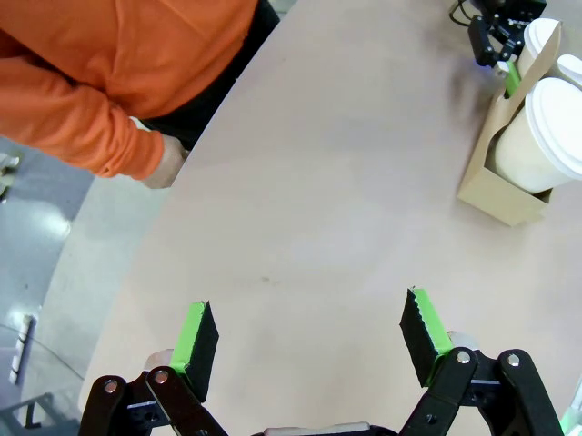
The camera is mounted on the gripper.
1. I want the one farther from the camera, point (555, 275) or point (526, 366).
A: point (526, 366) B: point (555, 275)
B: point (555, 275)
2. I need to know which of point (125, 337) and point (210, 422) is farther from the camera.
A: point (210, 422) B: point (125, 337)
B: point (125, 337)
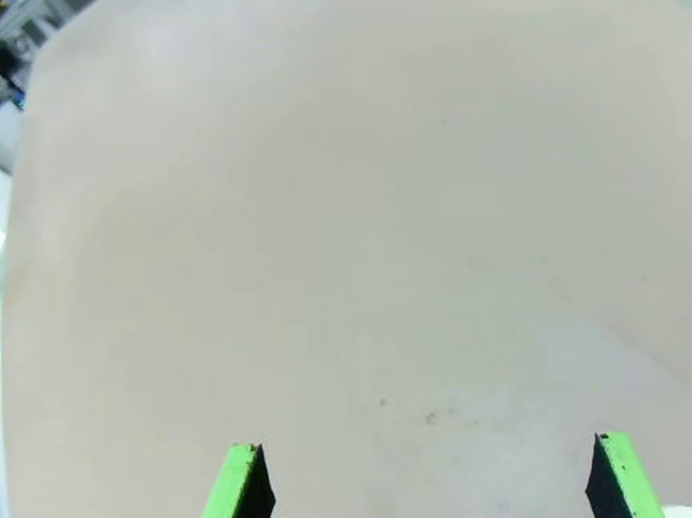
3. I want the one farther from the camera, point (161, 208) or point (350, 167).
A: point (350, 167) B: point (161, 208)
B: point (161, 208)
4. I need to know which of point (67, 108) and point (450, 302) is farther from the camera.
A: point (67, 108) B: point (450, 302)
A: point (67, 108)
